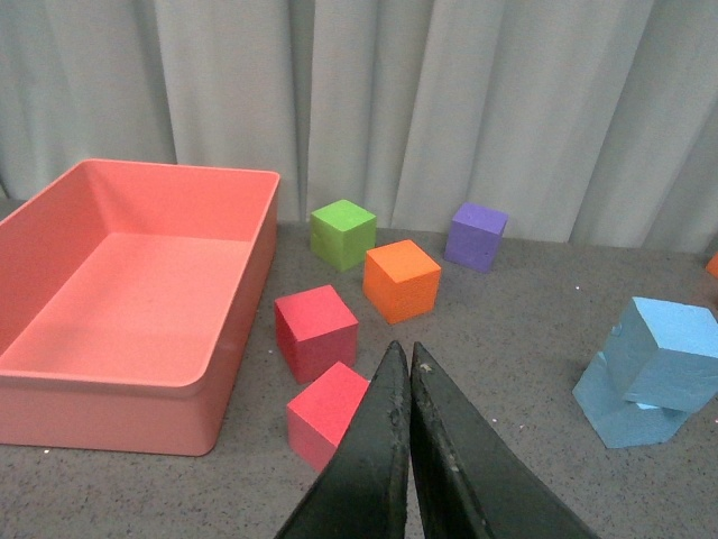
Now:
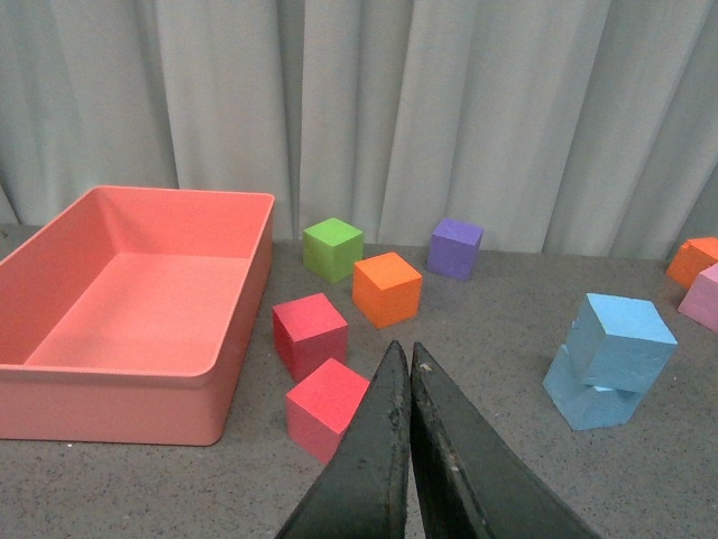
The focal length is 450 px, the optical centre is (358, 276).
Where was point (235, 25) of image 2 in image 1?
out of view
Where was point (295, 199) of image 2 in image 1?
[303, 177]
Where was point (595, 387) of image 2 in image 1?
[637, 405]
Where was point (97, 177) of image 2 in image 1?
[88, 149]
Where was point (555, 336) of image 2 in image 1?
[585, 337]
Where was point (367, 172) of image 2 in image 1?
[382, 150]
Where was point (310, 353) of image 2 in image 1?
[315, 352]
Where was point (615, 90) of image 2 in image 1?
[665, 62]
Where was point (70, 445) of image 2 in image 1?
[46, 451]
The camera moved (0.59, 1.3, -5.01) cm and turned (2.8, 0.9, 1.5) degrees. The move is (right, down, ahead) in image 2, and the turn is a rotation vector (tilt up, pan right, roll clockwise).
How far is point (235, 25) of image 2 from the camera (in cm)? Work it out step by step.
In image 1: out of view, so can't triangulate
Depth ≈ 54.7 cm
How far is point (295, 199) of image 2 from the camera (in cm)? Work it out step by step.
In image 1: (303, 177)
Lens distortion: small
With the camera's turn undone = (303, 177) rotated by (-2.8, -0.9, -1.5) degrees = (294, 201)
Shift in y = 201 - 199 = 2 px, too small to triangulate
Depth ≈ 68.5 cm
